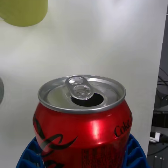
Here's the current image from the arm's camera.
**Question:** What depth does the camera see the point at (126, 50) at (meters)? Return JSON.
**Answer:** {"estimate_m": 0.486}

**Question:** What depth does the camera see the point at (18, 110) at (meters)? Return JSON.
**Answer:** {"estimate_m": 0.358}

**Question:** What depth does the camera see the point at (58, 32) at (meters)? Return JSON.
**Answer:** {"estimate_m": 0.453}

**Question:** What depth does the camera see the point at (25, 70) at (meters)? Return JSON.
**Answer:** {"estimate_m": 0.393}

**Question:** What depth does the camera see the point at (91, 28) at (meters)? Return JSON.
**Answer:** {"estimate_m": 0.484}

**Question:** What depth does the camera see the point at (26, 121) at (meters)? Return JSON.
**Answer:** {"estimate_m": 0.354}

